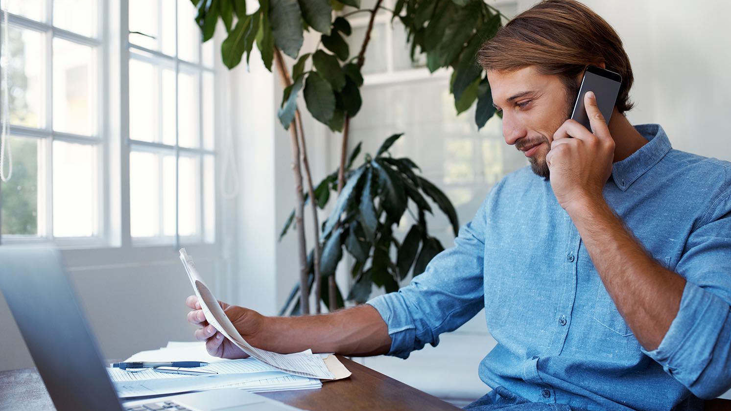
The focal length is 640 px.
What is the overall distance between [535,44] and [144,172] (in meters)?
1.80

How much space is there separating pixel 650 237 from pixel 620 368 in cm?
23

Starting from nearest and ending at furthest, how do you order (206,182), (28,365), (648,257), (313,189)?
(648,257), (28,365), (313,189), (206,182)

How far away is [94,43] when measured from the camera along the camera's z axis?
2281mm

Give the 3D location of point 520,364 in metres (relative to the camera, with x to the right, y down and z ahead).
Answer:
(0.29, 0.30, 1.19)

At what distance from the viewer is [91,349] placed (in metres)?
0.57

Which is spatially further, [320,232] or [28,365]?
[320,232]

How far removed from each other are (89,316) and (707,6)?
2.05 metres

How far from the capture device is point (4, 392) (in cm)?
93

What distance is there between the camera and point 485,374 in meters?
1.29

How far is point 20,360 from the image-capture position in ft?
6.06

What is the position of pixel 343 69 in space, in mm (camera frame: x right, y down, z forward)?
(-70, -444, 2085)

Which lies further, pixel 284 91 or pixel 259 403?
pixel 284 91

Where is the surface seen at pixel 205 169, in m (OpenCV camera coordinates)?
(-0.72, -0.16, 2.87)

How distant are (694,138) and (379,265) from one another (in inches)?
39.5

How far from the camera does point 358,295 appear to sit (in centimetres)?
213

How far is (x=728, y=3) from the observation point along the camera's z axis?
153cm

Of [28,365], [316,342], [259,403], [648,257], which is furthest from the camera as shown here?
[28,365]

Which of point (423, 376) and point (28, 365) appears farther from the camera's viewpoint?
point (423, 376)

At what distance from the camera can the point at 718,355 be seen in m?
0.88

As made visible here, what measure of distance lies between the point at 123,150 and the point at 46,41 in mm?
436

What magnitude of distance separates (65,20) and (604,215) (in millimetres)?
1960

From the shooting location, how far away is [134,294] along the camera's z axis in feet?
7.67
